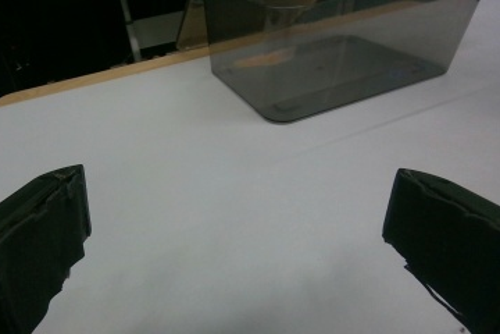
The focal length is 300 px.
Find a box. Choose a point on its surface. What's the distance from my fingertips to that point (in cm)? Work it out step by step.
Where the fingertips would meet: pixel (234, 187), depth ≈ 11.4 cm
Box: pixel (309, 54), depth ≈ 24.2 cm
Forward = object depth − fingertip depth = 24.2 − 11.4 = 12.8 cm
Right of the fingertips ≈ 7.1 cm
Down from the fingertips ≈ -9.8 cm
Distance = √(forward² + right² + down²) = √(12.8² + 7.1² + (-9.8)²) = 17.6 cm
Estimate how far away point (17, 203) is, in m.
0.066
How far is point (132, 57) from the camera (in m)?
1.641
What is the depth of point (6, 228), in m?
0.058
